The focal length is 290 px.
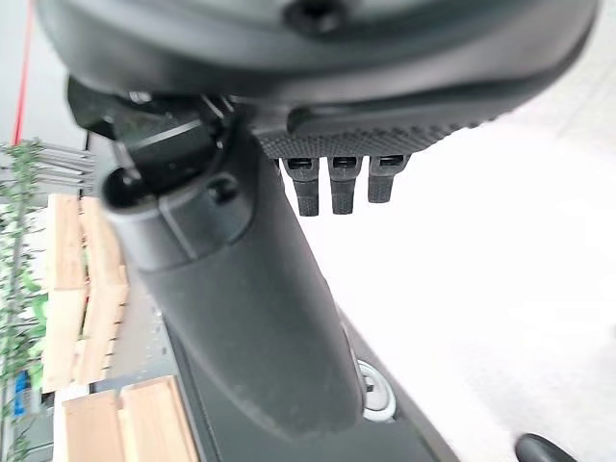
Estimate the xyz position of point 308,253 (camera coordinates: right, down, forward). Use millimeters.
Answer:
(1, 4, 73)

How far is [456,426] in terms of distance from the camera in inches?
21.25

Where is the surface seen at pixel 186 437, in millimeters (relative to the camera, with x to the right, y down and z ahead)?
(-167, 276, 401)

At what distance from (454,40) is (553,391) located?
0.602m

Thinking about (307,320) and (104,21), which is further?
(307,320)

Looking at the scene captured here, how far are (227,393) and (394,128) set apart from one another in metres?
0.077

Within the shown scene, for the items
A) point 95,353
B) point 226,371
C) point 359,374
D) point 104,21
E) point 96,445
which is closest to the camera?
point 104,21

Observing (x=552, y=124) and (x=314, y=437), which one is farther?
(x=552, y=124)

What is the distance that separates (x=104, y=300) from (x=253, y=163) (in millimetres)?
822

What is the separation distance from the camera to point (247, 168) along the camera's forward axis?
0.183 ft

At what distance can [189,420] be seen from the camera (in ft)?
1.378

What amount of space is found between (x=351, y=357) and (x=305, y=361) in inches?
0.91

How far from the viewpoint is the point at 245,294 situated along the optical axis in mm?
60

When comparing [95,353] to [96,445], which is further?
[95,353]

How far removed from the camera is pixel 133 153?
5.0 centimetres

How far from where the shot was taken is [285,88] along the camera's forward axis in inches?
1.93

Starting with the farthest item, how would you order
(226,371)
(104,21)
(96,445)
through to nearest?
(96,445)
(226,371)
(104,21)

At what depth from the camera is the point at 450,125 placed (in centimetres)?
6.4

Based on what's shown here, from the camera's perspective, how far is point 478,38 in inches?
1.70

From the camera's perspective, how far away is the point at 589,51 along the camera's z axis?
398mm

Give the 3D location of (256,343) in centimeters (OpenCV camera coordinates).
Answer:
(-1.1, 2.3, 6.5)

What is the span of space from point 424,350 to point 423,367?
0.035m

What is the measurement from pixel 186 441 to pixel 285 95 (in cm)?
48.8
